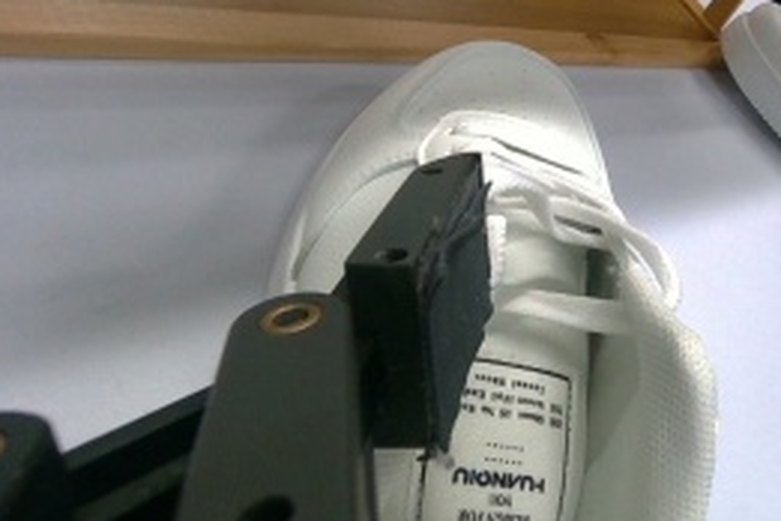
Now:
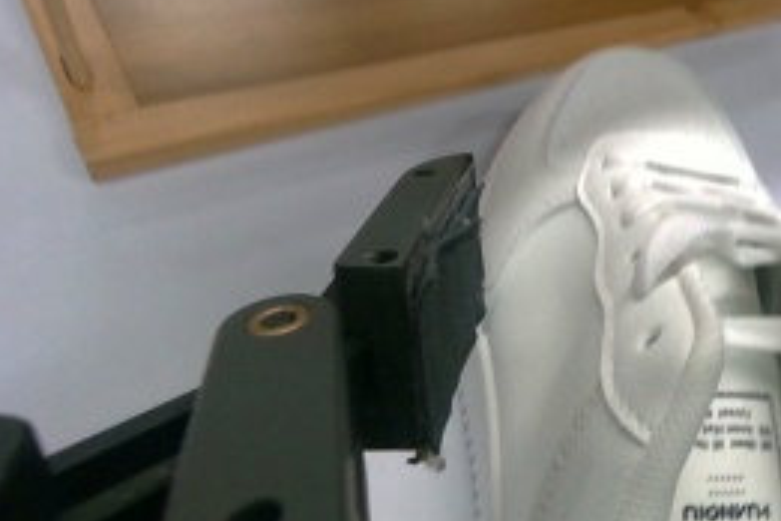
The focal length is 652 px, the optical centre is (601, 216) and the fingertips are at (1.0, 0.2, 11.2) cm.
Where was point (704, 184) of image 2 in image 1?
[546, 166]
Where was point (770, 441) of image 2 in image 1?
[560, 420]
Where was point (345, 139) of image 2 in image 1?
[198, 75]
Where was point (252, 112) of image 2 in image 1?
[96, 24]
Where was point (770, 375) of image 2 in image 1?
[577, 356]
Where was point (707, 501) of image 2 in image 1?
[481, 466]
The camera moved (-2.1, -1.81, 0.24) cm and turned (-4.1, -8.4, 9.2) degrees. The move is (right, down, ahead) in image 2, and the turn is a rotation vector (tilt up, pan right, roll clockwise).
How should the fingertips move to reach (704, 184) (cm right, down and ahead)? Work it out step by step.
Match in image 1: (546, 166)
Lens distortion: small
Without the rotation = (546, 166) rotated by (4.1, 8.4, -9.2) degrees = (630, 121)
Shift in x = 630 - 704 = -74 px
Pixels from centre = 630 - 601 = 29 px
Depth = (focal length × move right - pixels from centre × move ahead) / shift = (652 × (-2.1) - 29 × 0.24) / (-74) = (-1369.2 - 6.96) / (-74) = -1376.16 / (-74) = 18.6 cm
Right of the camera = (x - centre x) × depth / focal length = (704 - 601) × 18.6 / 652 = 2.9 cm
Down from the camera = (y - centre y) × depth / focal length = (184 - 216) × 18.6 / 652 = -0.9 cm
From the fingertips = (right, down, depth) - fingertips = (2.9, -0.9, 18.6) - (1.0, 0.2, 11.2) = (1.9, -1.1, 7.4) cm
Between the fingers? no
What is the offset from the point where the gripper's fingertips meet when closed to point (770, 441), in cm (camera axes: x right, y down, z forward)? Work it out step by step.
Match in image 1: (560, 420)
Lens distortion: small
Without the rotation = (560, 420) rotated by (4.1, 8.4, -9.2) degrees = (684, 367)
Shift in x = 684 - 770 = -86 px
Pixels from centre = 684 - 601 = 83 px
Depth = (focal length × move right - pixels from centre × move ahead) / shift = (652 × (-2.1) - 83 × 0.24) / (-86) = (-1369.2 - 19.92) / (-86) = -1389.12 / (-86) = 16.2 cm
Right of the camera = (x - centre x) × depth / focal length = (770 - 601) × 16.2 / 652 = 4.2 cm
Down from the camera = (y - centre y) × depth / focal length = (441 - 216) × 16.2 / 652 = 5.6 cm
From the fingertips = (right, down, depth) - fingertips = (4.2, 5.6, 16.2) - (1.0, 0.2, 11.2) = (3.2, 5.4, 5.0) cm
Between the fingers? no
